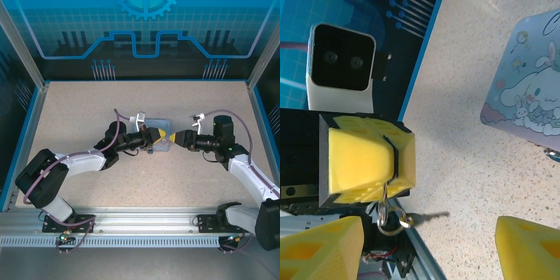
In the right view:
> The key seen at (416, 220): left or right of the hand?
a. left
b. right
a
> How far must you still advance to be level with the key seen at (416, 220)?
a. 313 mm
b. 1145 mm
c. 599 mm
a
